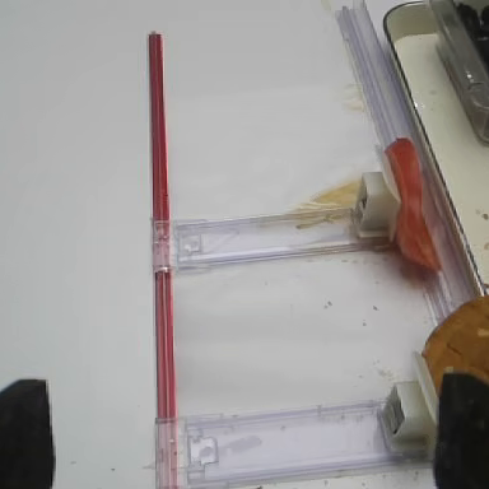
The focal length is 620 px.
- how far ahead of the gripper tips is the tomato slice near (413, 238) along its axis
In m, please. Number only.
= 0.237
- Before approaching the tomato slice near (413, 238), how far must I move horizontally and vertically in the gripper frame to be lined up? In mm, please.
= 100 right, 41 down
